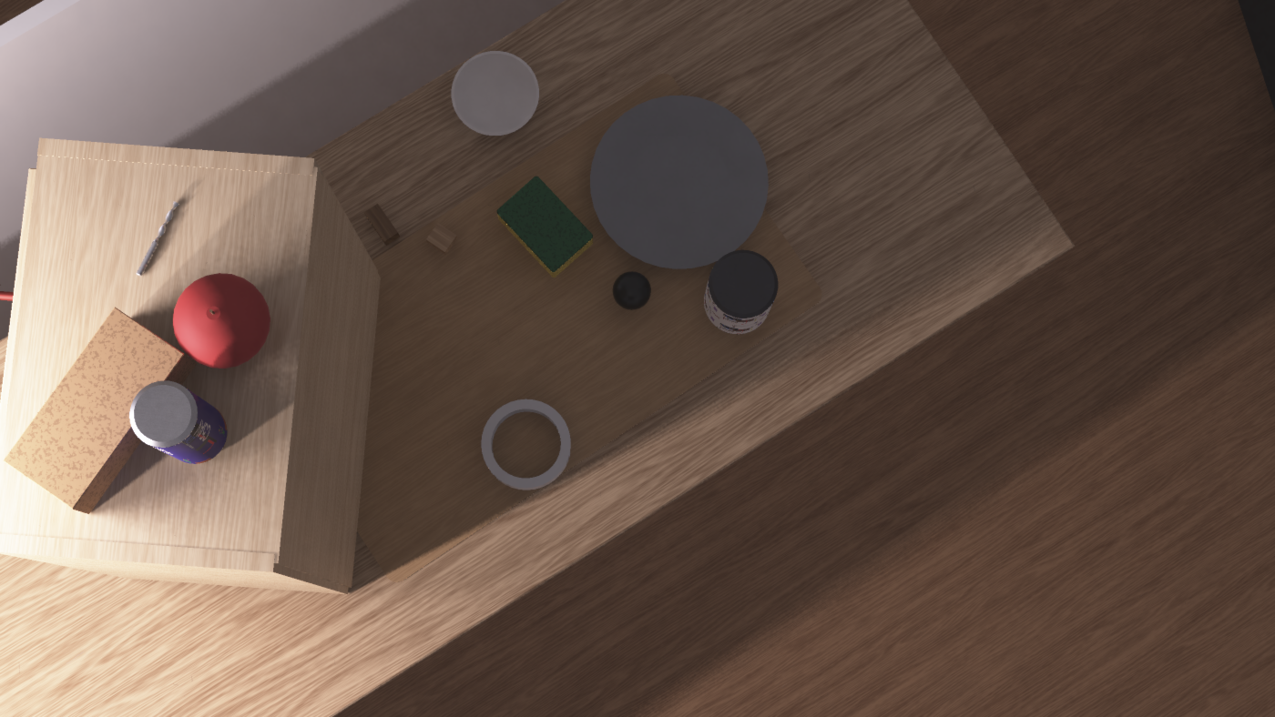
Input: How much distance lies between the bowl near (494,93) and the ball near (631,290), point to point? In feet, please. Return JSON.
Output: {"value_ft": 0.9}
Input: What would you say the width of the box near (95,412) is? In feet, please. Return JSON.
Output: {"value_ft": 0.3}
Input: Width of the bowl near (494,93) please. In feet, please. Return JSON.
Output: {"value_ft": 0.3}
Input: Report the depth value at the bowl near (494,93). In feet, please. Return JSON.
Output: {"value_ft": 7.4}
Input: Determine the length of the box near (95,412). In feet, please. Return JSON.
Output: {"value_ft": 0.5}
